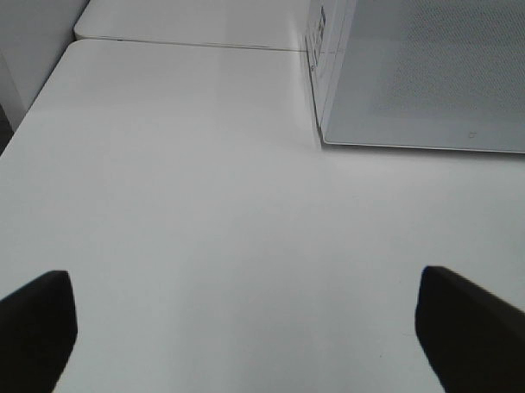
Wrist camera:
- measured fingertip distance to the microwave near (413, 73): 41 cm
